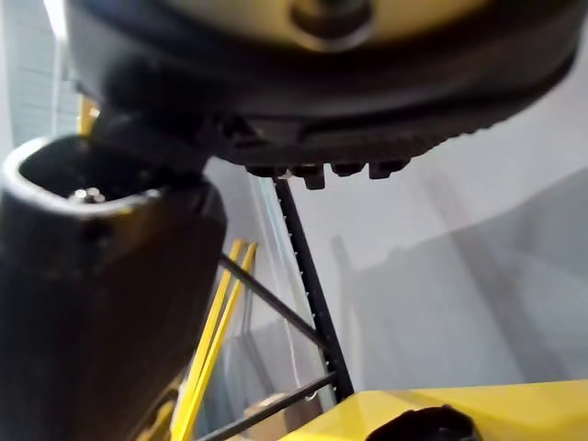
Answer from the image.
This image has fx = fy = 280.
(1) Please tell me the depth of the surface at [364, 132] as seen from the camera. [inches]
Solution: 2.4 in
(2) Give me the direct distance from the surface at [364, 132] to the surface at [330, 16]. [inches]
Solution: 0.9 in
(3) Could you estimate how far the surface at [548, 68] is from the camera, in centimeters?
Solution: 4.7 cm
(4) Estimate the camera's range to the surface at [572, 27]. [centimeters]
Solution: 4.9 cm
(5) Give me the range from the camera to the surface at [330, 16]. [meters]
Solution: 0.043 m
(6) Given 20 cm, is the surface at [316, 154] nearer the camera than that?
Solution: yes
